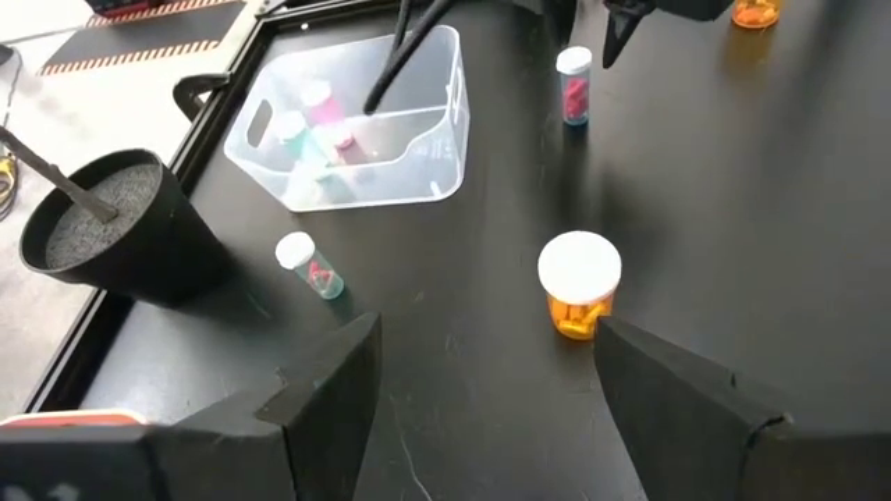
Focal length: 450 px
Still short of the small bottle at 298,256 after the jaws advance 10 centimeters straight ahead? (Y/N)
Y
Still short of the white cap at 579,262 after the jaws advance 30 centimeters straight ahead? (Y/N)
N
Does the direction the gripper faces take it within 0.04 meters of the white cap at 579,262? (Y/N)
N
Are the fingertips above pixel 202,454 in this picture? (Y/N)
Y
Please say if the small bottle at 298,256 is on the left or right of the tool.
left
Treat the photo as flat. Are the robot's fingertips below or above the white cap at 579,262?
below
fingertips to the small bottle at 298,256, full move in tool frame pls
left 11.7 centimeters, down 5.4 centimeters, forward 20.0 centimeters
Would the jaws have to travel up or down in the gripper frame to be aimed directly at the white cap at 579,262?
down
